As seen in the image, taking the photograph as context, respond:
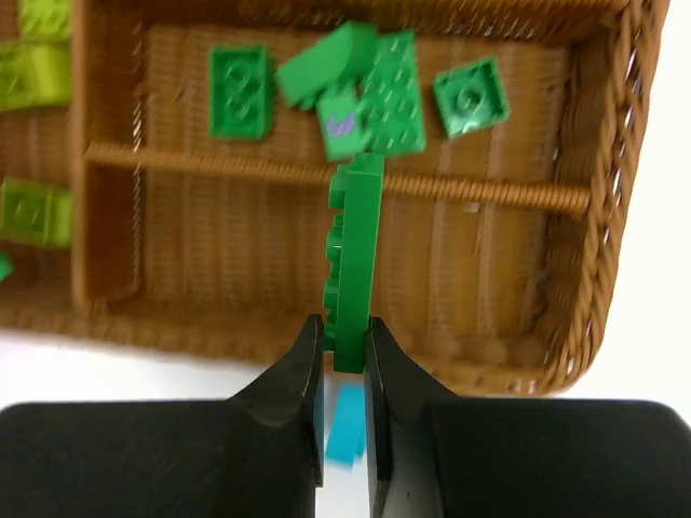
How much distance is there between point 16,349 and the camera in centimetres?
31.0

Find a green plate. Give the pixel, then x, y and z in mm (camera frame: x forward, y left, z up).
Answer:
(354, 248), at (115, 0, 4)

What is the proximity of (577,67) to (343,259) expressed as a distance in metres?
0.194

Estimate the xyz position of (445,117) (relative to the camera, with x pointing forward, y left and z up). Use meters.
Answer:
(0.222, -0.048, 0.077)

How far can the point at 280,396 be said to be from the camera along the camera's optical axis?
0.080 meters

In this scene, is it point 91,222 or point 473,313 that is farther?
point 473,313

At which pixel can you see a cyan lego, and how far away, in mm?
(346, 426), 256 mm

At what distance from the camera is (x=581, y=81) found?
0.221m

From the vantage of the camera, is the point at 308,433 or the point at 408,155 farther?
the point at 408,155

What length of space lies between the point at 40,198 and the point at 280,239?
0.149 metres

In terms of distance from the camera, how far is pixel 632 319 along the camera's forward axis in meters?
0.258

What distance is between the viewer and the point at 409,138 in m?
0.233

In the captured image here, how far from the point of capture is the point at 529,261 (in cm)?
25.3

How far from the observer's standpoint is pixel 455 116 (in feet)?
0.733

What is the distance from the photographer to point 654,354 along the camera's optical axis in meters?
0.260

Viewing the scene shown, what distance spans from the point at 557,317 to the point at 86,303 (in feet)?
0.837

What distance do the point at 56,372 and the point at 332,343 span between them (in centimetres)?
28.6

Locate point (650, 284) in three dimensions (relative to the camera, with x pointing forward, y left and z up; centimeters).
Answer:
(25.3, -17.9, -1.2)

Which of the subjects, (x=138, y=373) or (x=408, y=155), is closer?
(x=408, y=155)
